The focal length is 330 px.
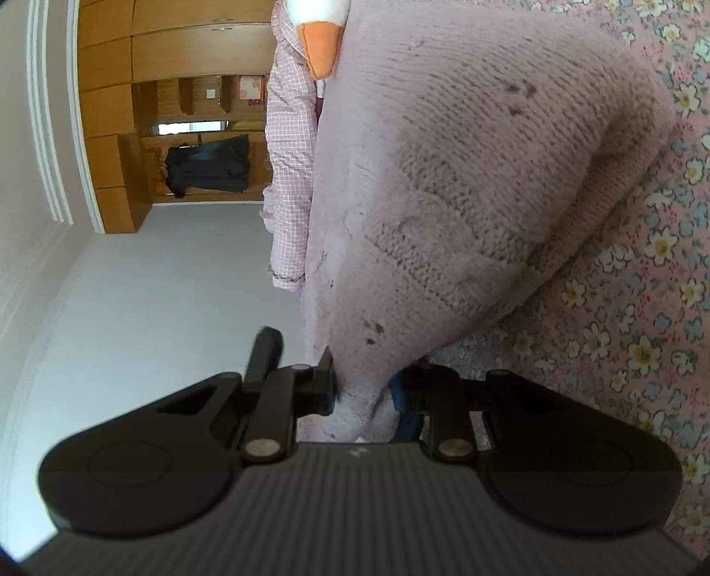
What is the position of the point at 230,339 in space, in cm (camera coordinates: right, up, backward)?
(-92.8, -44.8, -220.4)

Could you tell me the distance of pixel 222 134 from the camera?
2.774 metres

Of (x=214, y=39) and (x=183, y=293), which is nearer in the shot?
(x=214, y=39)

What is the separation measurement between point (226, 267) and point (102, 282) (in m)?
1.211

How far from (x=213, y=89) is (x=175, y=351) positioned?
235.5cm

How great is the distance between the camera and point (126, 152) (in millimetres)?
2389

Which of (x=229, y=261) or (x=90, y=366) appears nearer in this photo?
(x=90, y=366)

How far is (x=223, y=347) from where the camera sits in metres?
2.138

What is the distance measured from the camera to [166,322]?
2174 millimetres

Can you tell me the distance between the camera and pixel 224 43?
1892mm

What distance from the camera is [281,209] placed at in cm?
90.3

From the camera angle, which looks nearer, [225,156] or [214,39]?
[214,39]

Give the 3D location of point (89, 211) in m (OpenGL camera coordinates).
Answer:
(-2.796, 0.675, -2.501)

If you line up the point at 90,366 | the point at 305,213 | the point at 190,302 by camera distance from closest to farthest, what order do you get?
the point at 305,213 < the point at 90,366 < the point at 190,302

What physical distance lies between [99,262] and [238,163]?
1.691 metres

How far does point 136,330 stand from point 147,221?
1.536m

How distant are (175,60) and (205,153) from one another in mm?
1009

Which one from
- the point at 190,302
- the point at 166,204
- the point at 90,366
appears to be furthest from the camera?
the point at 166,204

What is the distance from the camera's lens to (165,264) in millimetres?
2610

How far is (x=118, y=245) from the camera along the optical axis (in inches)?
105.11

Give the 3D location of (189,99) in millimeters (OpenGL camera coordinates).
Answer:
(-1637, 1692, -2519)

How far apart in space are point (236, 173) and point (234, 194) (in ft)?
1.838

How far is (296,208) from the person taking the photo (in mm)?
894
